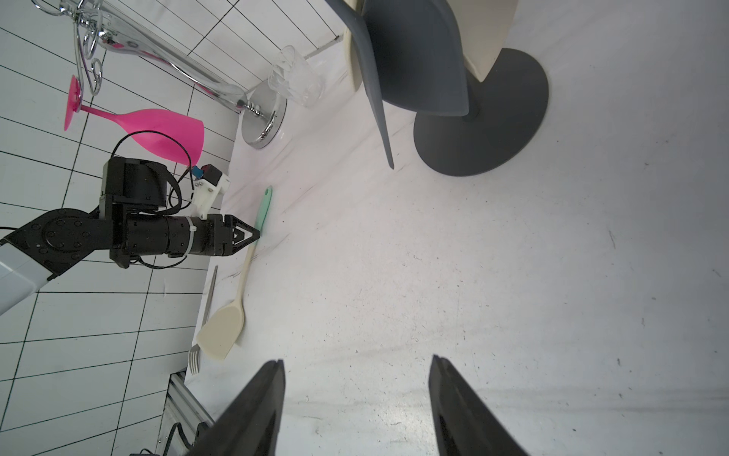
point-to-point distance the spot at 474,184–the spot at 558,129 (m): 0.08
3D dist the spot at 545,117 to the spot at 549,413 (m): 0.24
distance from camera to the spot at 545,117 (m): 0.25
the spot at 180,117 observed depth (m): 0.45
